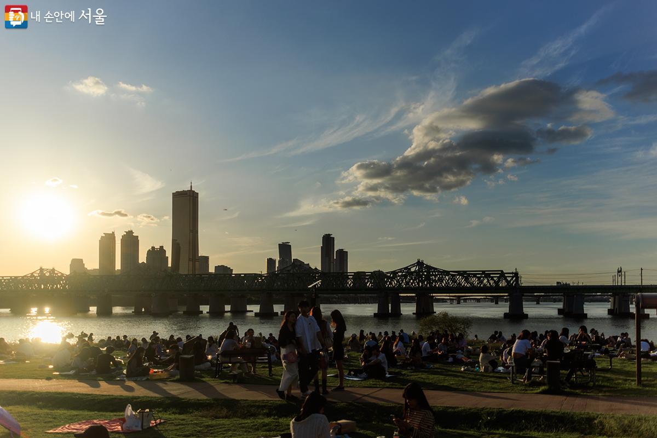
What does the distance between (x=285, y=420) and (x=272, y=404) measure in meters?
1.16

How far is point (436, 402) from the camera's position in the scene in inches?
539

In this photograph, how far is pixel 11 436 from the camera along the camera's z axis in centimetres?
1035

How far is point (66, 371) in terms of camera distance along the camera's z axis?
2098cm

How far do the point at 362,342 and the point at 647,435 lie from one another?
21.5 meters

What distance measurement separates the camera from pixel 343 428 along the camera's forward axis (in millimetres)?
11188

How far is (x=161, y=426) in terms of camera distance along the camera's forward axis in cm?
1217

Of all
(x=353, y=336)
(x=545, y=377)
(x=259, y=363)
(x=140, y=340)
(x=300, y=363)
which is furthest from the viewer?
(x=140, y=340)

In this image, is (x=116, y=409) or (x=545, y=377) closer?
(x=116, y=409)

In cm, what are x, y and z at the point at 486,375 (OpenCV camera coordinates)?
(500, 496, 1858)

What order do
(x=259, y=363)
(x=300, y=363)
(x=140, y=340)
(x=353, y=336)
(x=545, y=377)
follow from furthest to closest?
1. (x=140, y=340)
2. (x=353, y=336)
3. (x=259, y=363)
4. (x=545, y=377)
5. (x=300, y=363)

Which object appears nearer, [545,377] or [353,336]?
[545,377]

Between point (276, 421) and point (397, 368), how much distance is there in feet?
29.1

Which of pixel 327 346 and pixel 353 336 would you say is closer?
pixel 327 346

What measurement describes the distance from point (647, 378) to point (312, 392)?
44.6 feet

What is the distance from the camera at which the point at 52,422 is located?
41.5 feet

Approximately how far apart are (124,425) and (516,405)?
843cm

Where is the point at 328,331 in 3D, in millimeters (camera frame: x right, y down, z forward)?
(-7, 2857, 14906)

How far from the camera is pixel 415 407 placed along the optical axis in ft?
28.8

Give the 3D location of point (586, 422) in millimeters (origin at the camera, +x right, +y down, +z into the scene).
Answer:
(5170, 4093, 11781)

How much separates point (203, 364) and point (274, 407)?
26.9 ft

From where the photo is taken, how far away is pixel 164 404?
567 inches

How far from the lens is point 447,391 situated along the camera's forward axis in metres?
15.4
